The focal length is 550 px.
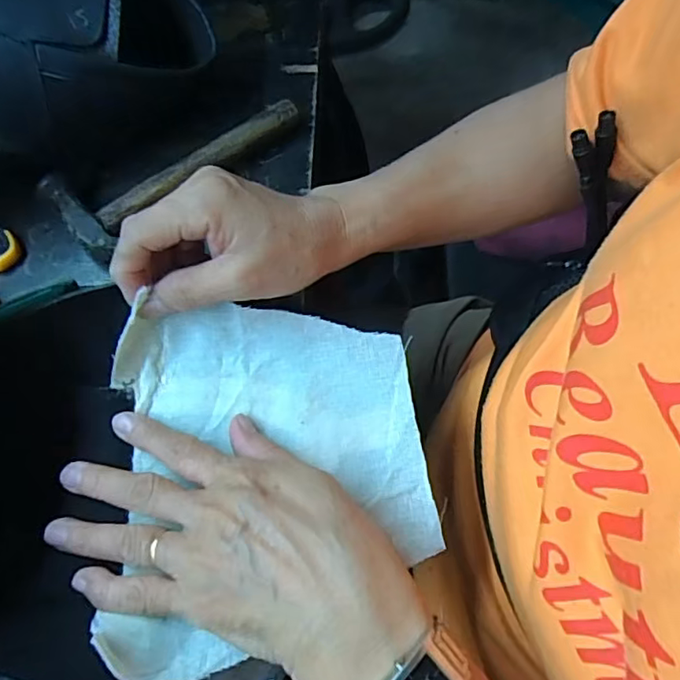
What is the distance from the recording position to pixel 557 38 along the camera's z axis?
1444 millimetres

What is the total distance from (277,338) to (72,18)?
0.235 m

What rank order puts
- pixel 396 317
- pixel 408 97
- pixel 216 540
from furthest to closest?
pixel 408 97 > pixel 396 317 > pixel 216 540

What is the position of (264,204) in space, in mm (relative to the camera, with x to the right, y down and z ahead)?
(-40, -72, 284)

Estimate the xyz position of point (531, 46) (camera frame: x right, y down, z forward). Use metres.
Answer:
(0.517, -0.797, 1.453)

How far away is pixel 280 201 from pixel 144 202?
5.18 inches

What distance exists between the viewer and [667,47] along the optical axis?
0.256 m

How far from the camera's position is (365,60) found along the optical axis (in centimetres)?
145.5

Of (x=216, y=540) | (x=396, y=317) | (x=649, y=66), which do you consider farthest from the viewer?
(x=396, y=317)

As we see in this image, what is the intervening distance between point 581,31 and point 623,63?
1440 mm

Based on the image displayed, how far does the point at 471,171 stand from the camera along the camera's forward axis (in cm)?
32.6

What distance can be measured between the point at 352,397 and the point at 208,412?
0.081 metres

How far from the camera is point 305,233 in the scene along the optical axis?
0.954ft

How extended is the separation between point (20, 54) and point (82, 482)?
0.824 feet

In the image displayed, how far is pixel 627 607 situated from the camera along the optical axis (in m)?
0.205

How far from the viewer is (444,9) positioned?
1.510m

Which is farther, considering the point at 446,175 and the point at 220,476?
the point at 446,175

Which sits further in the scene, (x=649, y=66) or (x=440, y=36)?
(x=440, y=36)

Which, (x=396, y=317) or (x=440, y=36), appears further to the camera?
(x=440, y=36)

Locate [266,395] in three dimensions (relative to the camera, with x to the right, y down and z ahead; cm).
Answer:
(-4.1, 3.0, 30.9)

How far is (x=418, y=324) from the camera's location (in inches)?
19.99

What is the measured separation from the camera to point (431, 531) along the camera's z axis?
0.918 ft

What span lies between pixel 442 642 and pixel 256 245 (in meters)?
0.193
